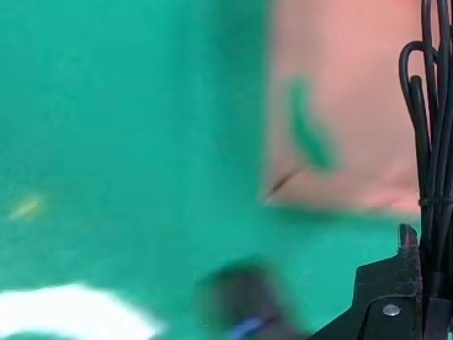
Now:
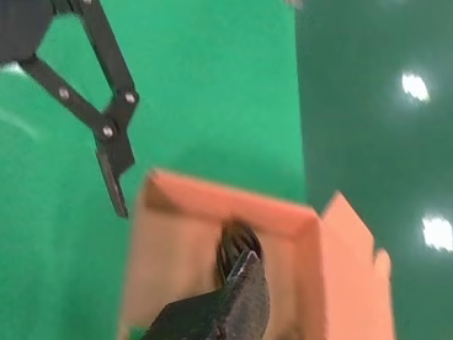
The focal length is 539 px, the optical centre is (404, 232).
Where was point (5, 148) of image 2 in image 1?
out of view
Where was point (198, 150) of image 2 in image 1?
out of view
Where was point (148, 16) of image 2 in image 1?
out of view
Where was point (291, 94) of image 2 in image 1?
out of view
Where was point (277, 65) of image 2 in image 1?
out of view
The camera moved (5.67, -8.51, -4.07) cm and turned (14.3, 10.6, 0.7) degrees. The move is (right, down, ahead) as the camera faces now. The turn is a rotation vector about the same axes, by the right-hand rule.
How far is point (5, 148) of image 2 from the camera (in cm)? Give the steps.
Same point in image 1: out of view, so can't triangulate
Estimated depth ≈ 45.8 cm
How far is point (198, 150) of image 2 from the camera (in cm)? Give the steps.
Same point in image 1: out of view, so can't triangulate
Estimated depth ≈ 59.0 cm
